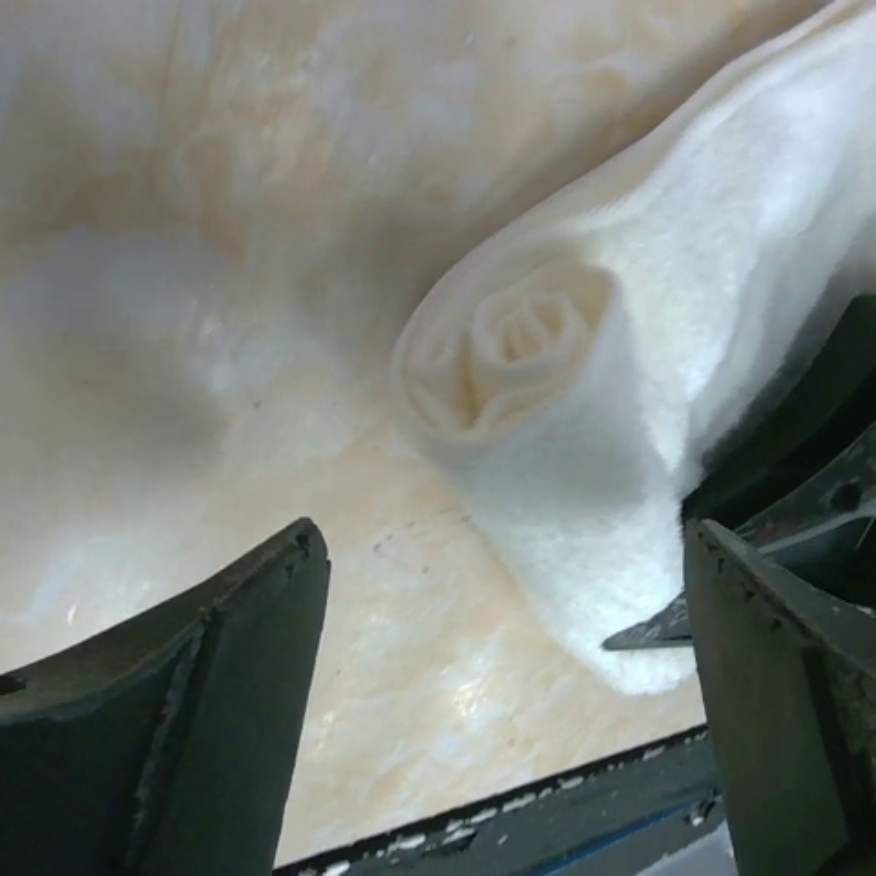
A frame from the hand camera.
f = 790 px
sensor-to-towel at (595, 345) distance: 171 mm
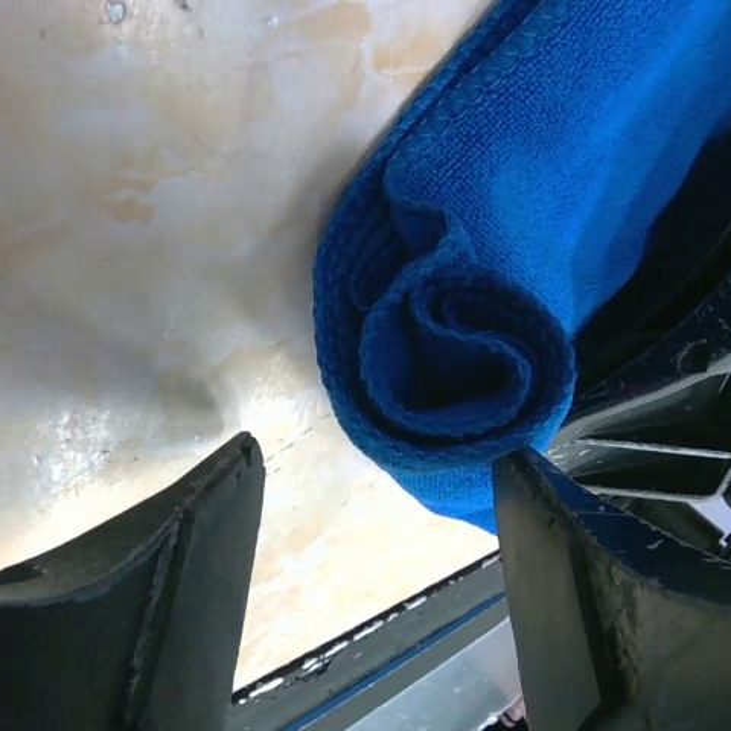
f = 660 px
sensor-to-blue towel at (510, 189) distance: 144 mm
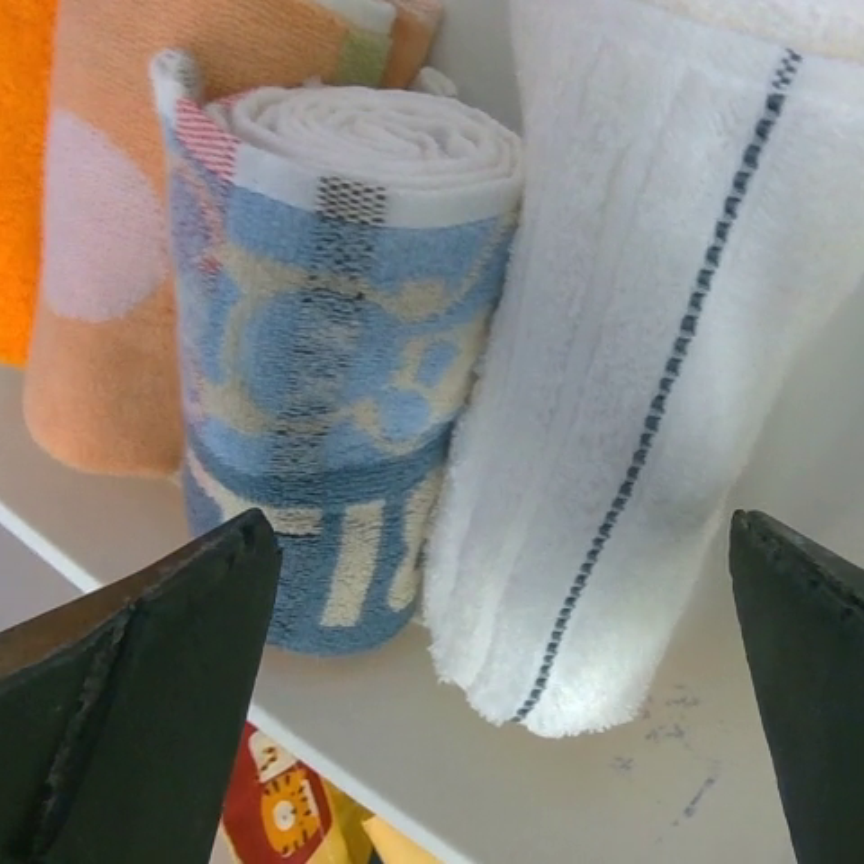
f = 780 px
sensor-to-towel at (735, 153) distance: 113 mm
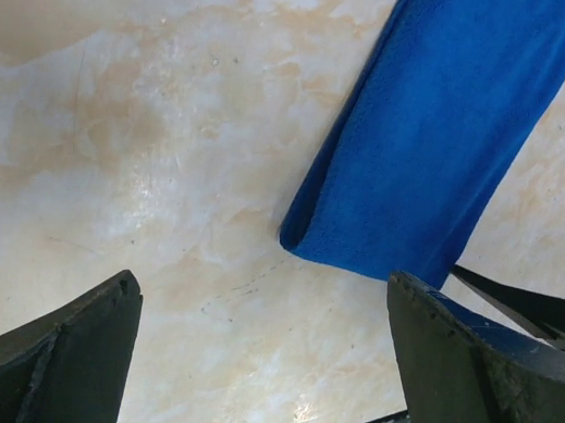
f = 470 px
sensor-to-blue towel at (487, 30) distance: 266 mm
